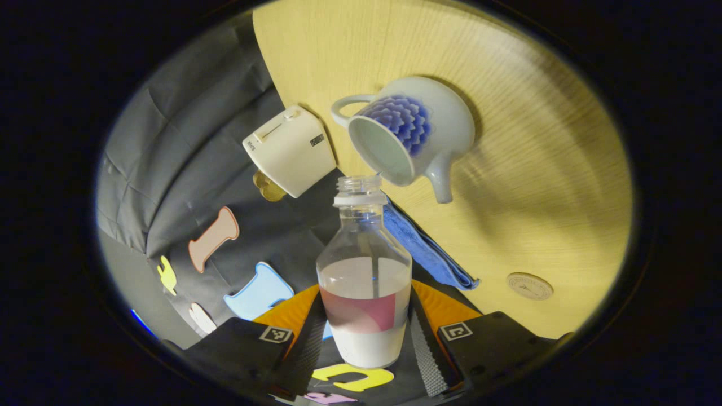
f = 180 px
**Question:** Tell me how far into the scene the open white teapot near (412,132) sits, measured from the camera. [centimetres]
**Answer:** 9.4 cm.

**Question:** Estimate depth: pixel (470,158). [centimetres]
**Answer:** 14.6 cm.

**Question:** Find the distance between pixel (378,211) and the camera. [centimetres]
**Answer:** 11.0 cm.

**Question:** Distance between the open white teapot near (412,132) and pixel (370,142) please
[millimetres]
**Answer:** 53 mm.

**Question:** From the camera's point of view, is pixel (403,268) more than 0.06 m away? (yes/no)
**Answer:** Yes.

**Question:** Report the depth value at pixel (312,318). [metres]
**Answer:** 0.087 m.

